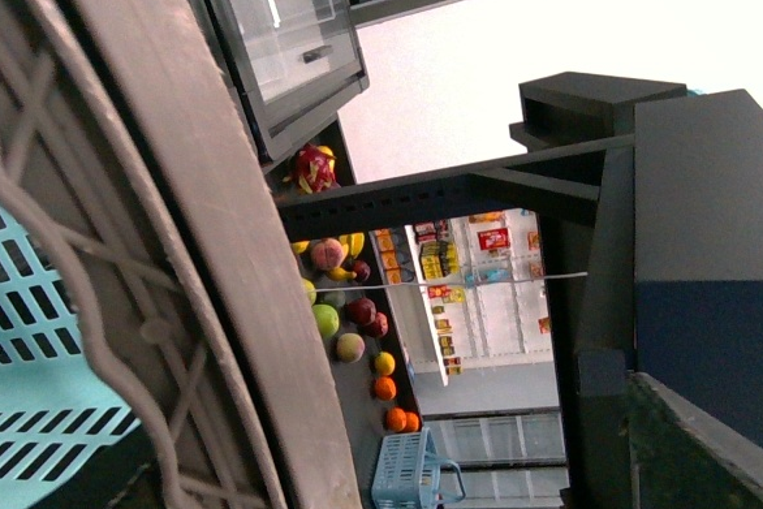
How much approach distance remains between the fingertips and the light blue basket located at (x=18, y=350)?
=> ~159 millimetres.
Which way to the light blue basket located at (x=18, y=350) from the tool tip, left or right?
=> Left.
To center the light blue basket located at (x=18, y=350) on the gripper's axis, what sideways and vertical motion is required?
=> Left: 219 millimetres, then down: 117 millimetres.
